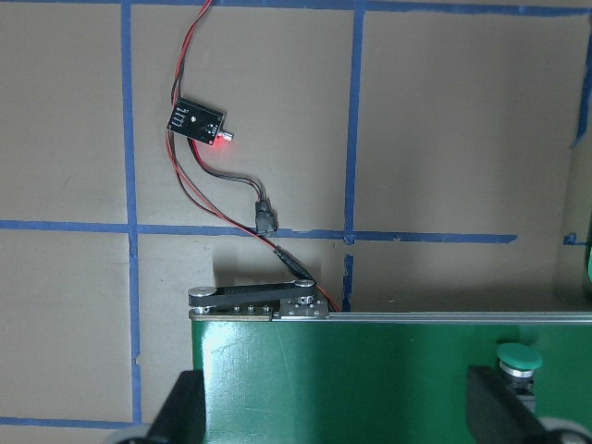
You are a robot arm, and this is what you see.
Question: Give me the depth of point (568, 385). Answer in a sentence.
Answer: In camera coordinates, point (568, 385) has a depth of 424 millimeters.

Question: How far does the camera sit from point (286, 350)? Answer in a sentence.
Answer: In this image, the depth of point (286, 350) is roughly 421 millimeters.

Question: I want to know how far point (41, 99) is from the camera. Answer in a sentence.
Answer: Looking through the camera, point (41, 99) is about 459 millimeters away.

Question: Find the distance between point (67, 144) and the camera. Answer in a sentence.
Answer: The photo places point (67, 144) at a depth of 466 millimeters.

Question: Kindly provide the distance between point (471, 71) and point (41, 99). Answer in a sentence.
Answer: Going straight from point (471, 71) to point (41, 99) covers 459 millimeters.

